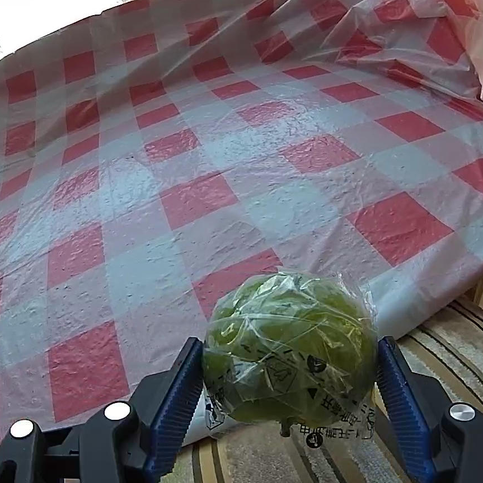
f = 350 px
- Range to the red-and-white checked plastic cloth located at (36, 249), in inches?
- 10.0 in
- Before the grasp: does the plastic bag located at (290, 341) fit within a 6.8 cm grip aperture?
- yes
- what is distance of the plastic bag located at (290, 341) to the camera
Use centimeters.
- 9.2 cm
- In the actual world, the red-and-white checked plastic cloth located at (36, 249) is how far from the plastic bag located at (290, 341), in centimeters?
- 28.7 cm
